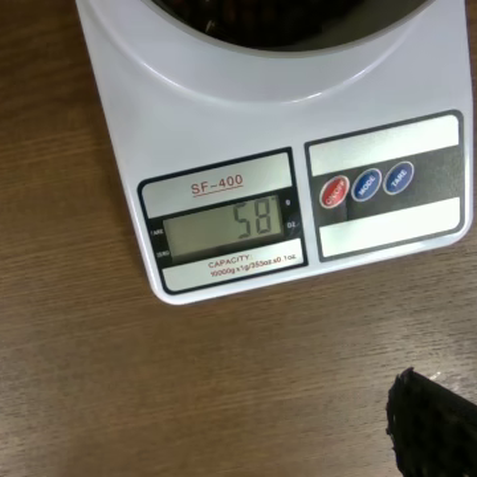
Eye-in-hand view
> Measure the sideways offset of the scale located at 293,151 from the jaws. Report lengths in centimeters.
4.2 centimeters right
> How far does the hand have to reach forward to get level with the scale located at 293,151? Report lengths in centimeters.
11.1 centimeters
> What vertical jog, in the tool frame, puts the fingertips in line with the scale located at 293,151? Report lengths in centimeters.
2.5 centimeters up
